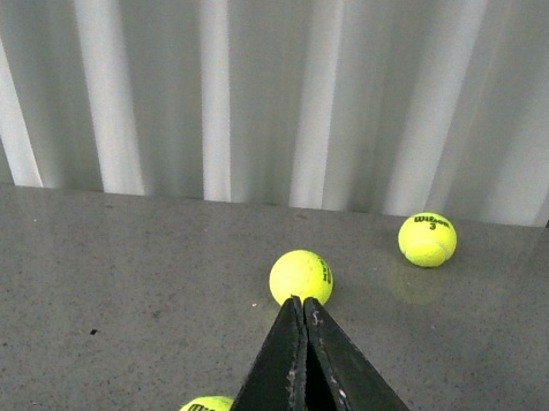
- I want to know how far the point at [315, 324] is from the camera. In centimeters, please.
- roughly 8.7cm
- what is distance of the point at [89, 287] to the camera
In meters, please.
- roughly 0.504m
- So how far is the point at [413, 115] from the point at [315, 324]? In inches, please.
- roughly 23.3in
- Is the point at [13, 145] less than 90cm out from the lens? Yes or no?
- yes
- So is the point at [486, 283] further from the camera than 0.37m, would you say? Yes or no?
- yes
